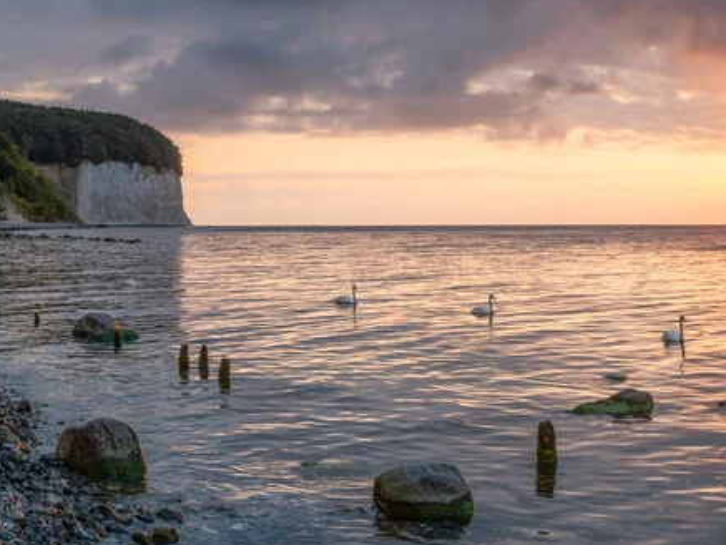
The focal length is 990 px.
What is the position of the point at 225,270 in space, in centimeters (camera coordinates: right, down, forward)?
(-841, -16, 6170)

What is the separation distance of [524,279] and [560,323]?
71.8 ft

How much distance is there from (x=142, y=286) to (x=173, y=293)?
3.84 metres

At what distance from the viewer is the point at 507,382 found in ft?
65.3

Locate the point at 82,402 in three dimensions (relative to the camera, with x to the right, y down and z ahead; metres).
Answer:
(-4.87, 2.27, 17.66)

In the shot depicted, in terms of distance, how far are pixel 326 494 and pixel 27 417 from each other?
592 centimetres

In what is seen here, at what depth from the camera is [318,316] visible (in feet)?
109

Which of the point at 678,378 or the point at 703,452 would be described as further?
the point at 678,378

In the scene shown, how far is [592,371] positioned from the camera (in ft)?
70.2

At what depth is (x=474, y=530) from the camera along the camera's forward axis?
1073 centimetres

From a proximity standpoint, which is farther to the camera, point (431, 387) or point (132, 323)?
point (132, 323)

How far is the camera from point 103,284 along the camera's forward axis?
4527 cm

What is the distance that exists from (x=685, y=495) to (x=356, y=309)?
23867 millimetres

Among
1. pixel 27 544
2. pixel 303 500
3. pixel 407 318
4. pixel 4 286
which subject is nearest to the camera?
pixel 27 544

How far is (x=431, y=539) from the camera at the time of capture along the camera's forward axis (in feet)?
34.3

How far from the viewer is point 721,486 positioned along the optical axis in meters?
12.2

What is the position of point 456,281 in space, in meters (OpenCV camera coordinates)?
(4.88, 0.47, 51.15)

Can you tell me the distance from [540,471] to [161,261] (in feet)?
191

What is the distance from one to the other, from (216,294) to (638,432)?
2867 centimetres

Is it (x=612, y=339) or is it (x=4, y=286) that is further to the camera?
(x=4, y=286)

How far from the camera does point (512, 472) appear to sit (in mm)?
13029

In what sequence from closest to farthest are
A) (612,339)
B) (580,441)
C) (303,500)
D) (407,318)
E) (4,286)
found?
(303,500)
(580,441)
(612,339)
(407,318)
(4,286)

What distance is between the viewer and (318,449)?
14.4 metres
